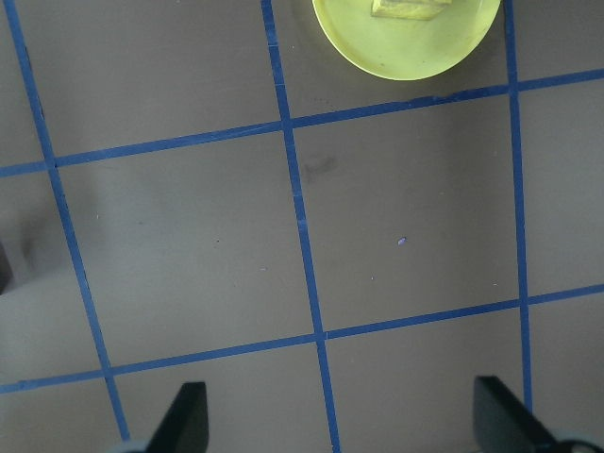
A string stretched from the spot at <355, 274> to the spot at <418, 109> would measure 0.187 m.
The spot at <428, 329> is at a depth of 0.504 m.
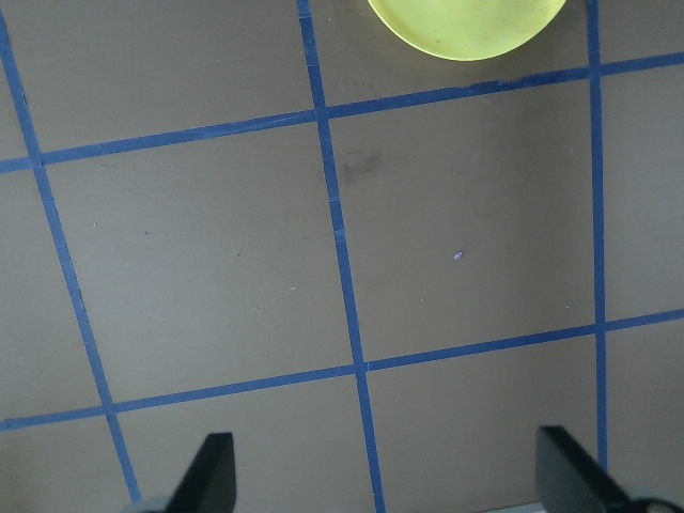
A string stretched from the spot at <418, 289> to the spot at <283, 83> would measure 0.218 m.
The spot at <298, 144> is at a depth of 0.425 m.
